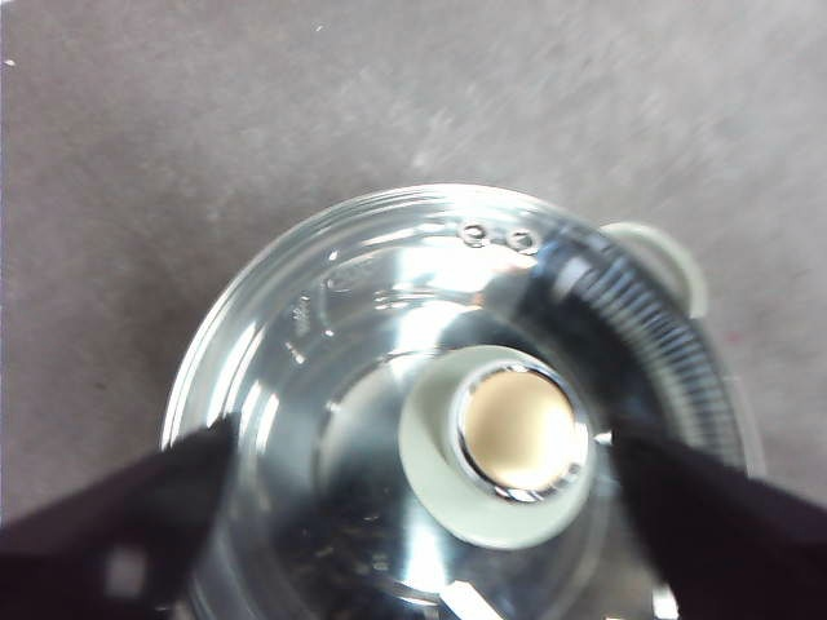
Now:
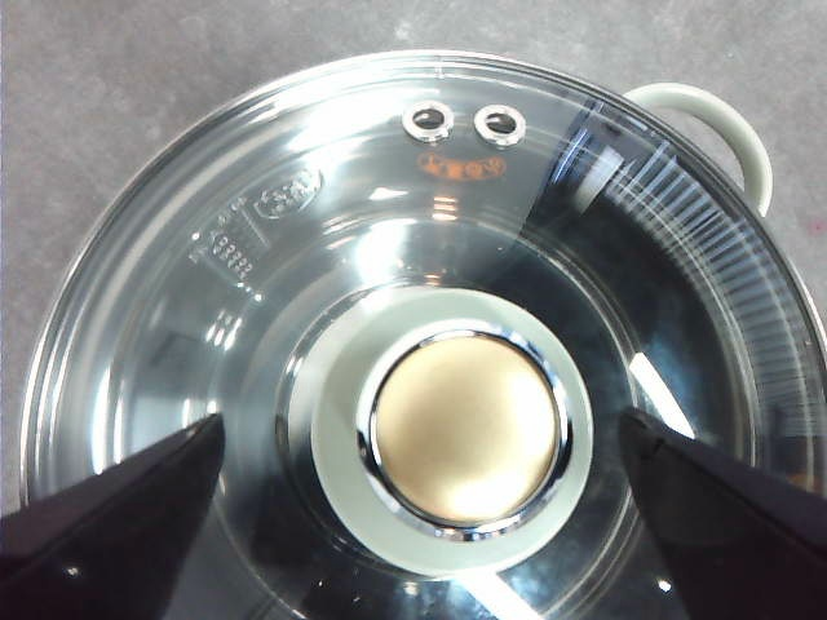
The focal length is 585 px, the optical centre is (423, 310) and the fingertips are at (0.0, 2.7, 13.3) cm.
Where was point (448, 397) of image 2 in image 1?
[509, 407]
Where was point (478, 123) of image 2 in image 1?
[508, 238]
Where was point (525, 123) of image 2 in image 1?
[541, 241]
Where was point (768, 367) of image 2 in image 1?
[698, 436]
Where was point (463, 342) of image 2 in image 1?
[516, 374]
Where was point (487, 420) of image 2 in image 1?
[534, 423]
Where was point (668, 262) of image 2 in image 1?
[625, 348]
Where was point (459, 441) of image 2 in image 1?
[517, 435]
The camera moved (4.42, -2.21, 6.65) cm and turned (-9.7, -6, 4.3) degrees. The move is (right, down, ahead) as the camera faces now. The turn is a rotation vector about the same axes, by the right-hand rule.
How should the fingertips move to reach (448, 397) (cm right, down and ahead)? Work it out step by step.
Match in image 1: (509, 407)
Lens distortion: small
Without the rotation = (509, 407) rotated by (9.7, 6, -4.3) degrees = (575, 299)
Shift in x = 575 - 448 = 127 px
Pixels from centre = 575 - 423 = 152 px
Depth = (focal length × move right - pixels from centre × move ahead) / shift = (585 × 4.42 - 152 × 6.65) / 127 = (2585.7 - 1010.8) / 127 = 1574.9 / 127 = 12.4 cm
Right of the camera = (x - centre x) × depth / focal length = (448 - 423) × 12.4 / 585 = 0.5 cm
Down from the camera = (y - centre y) × depth / focal length = (397 - 310) × 12.4 / 585 = 1.8 cm
From the fingertips = (right, down, depth) - fingertips = (0.5, 1.8, 12.4) - (0.0, 2.7, 13.3) = (0.5, -0.9, -0.9) cm
Would closing now pinch that exact spot? maybe
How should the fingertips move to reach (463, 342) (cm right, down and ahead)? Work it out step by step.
Match in image 1: (516, 374)
Lens distortion: small
Without the rotation = (516, 374) rotated by (9.7, 6, -4.3) degrees = (581, 265)
Shift in x = 581 - 463 = 118 px
Pixels from centre = 581 - 423 = 158 px
Depth = (focal length × move right - pixels from centre × move ahead) / shift = (585 × 4.42 - 158 × 6.65) / 118 = (2585.7 - 1050.7) / 118 = 1535 / 118 = 13.0 cm
Right of the camera = (x - centre x) × depth / focal length = (463 - 423) × 13.0 / 585 = 0.9 cm
Down from the camera = (y - centre y) × depth / focal length = (342 - 310) × 13.0 / 585 = 0.7 cm
From the fingertips = (right, down, depth) - fingertips = (0.9, 0.7, 13.0) - (0.0, 2.7, 13.3) = (0.9, -2.0, -0.3) cm
Would closing now pinch that exact spot? no
